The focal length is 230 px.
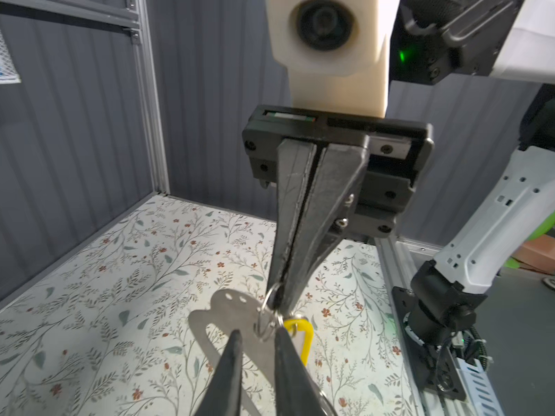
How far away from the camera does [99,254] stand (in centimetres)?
51.1

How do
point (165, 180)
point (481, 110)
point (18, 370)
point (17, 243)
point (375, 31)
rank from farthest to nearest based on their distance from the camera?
point (165, 180) > point (481, 110) > point (17, 243) > point (18, 370) > point (375, 31)

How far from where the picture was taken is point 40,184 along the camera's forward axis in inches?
17.18

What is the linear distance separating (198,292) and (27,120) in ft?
1.459

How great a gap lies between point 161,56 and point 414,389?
0.890m

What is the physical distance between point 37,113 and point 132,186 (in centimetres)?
30.4

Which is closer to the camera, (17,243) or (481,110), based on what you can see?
(17,243)

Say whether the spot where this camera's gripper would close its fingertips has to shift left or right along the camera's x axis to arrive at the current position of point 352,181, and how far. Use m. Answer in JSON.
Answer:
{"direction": "right", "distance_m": 0.044}

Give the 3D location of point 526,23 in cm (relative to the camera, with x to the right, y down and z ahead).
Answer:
(18.7, -13.1, 19.4)

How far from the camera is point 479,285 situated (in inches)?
14.58

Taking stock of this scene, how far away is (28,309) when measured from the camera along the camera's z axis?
1.259ft

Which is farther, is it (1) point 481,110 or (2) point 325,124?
(1) point 481,110

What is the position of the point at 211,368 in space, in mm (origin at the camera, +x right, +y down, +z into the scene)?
(-106, 238, 362)

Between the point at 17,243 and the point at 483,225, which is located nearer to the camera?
the point at 483,225

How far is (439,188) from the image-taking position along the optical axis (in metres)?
0.657

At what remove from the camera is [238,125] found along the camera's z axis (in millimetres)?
672

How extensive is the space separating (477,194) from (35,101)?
3.309ft

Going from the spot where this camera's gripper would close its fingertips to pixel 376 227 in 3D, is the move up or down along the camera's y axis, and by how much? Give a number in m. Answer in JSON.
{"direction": "up", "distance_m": 0.039}

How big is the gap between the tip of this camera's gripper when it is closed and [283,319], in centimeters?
1.8

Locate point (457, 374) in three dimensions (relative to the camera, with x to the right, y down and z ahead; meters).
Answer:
(0.296, 0.259, 0.417)

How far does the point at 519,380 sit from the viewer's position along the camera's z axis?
436 millimetres

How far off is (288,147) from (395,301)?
518 millimetres

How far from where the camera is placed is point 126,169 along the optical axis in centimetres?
65.6

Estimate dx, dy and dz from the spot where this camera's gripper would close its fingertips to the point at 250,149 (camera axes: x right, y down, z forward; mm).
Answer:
(-9, -86, 52)

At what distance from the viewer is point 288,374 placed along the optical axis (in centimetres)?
7.0

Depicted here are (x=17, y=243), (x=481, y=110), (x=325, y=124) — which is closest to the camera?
(x=325, y=124)

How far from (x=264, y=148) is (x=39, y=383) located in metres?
0.460
